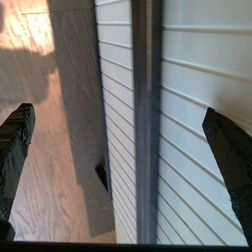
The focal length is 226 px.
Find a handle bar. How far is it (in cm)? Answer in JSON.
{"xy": [146, 122], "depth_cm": 19.1}
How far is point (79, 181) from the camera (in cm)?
52.7
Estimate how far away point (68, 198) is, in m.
0.537
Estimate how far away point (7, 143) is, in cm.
9.4
